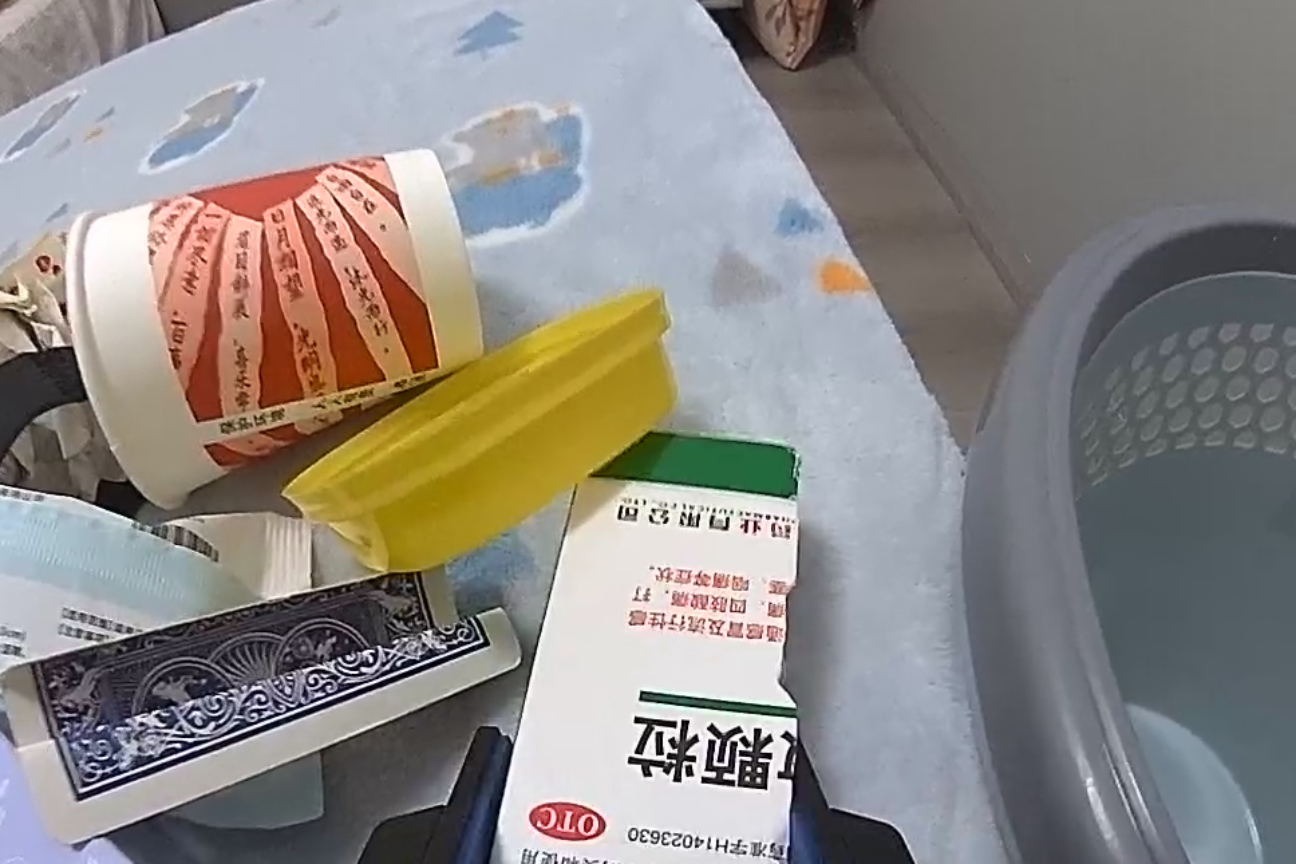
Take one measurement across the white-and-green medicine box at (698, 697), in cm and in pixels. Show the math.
True size ≈ 3.7 cm
Endpoints: (530, 671), (795, 712)
Size in the image = √((795 − 530)² + (712 − 671)²) = 268 px
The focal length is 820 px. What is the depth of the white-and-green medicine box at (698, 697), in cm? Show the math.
Depth = focal length × true size ÷ size in the image = 820 × 3.7 ÷ 268 = 11.3 cm
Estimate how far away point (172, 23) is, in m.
0.964
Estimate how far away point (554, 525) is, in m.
0.165
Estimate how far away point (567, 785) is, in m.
0.103
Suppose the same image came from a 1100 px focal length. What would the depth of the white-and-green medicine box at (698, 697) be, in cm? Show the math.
Depth = focal length × true size ÷ size in the image = 1100 × 3.7 ÷ 268 = 15.2 cm
